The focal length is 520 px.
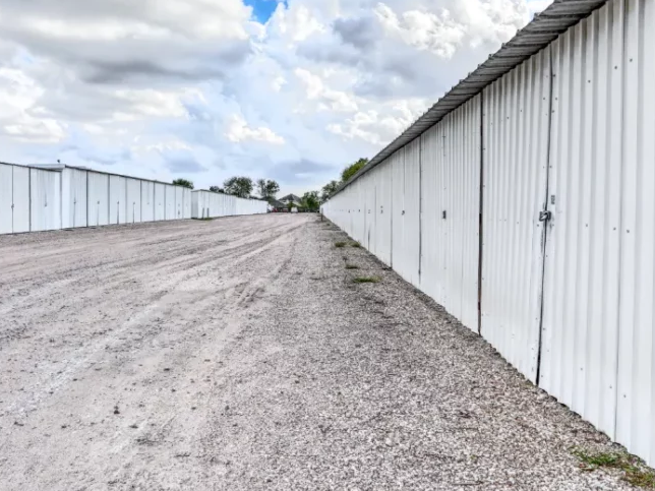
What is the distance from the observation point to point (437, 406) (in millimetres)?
4037

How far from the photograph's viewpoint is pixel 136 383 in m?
4.25

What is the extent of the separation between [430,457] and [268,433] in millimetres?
1027

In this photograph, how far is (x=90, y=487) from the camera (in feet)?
9.02

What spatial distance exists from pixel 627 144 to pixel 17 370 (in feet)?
16.2

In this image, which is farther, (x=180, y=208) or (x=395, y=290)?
(x=180, y=208)

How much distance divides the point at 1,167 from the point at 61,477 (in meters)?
23.7

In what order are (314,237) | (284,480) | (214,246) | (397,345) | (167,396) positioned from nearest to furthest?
(284,480) < (167,396) < (397,345) < (214,246) < (314,237)

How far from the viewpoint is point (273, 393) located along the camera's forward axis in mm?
4151

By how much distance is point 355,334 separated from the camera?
19.8 feet

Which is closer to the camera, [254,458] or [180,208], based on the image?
[254,458]

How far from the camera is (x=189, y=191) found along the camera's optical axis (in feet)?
178

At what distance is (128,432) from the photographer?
3402mm

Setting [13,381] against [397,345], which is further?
[397,345]

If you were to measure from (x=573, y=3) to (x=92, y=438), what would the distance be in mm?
4255

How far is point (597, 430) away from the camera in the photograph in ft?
12.1

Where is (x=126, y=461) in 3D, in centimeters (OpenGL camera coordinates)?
(-119, -127, -305)

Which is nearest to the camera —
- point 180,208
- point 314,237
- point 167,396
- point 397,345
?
point 167,396

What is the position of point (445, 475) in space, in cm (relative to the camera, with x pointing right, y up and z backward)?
(64, -127, -304)

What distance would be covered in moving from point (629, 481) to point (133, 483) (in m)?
2.67

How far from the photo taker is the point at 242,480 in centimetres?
290

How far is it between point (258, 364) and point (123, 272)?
253 inches

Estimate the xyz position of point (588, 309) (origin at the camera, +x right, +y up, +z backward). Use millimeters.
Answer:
(1780, -432, -3801)
